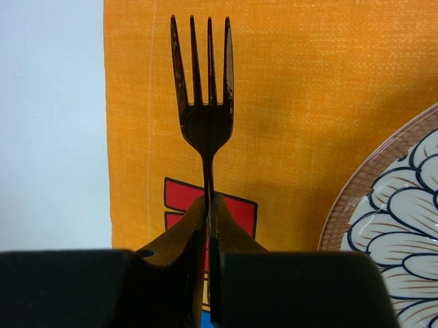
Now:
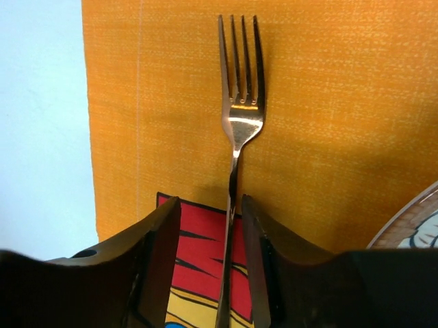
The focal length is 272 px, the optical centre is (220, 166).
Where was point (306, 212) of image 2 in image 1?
[291, 188]
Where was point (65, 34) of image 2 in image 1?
[88, 45]
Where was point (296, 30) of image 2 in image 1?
[278, 38]
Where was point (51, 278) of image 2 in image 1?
on the gripper
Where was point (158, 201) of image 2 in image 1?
[166, 185]
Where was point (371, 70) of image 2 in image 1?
[336, 67]
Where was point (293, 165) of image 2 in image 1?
[279, 147]
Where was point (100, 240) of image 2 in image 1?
[113, 225]
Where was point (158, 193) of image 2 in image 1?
[166, 178]
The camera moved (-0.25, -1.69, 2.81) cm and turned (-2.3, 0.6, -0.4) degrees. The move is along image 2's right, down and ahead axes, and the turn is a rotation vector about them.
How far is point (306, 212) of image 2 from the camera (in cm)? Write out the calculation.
In image 1: (291, 188)
Lens distortion: small
Without the rotation = (291, 188) rotated by (2.3, -0.6, 0.4) degrees = (288, 177)
Parallax in y = 177 - 212 = -35 px
Pixels from centre = 177 - 166 = 11 px
Depth = (focal length × move down - pixels from centre × move ahead) / parallax = (272 × (-1.69) - 11 × 2.81) / (-35) = (-459.68 - 30.91) / (-35) = -490.59 / (-35) = 14.0 cm
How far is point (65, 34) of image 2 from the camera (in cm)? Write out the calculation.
In image 1: (88, 45)
Lens distortion: small
Without the rotation = (88, 45) rotated by (2.3, -0.6, 0.4) degrees = (83, 30)
Parallax in x = 83 - 65 = 18 px
Pixels from centre = 83 - 220 = -137 px
Depth = (focal length × move right - pixels from centre × move ahead) / parallax = (272 × (-0.25) - (-137) × 2.81) / 18 = (-68 - (-384.97)) / 18 = 316.97 / 18 = 17.6 cm
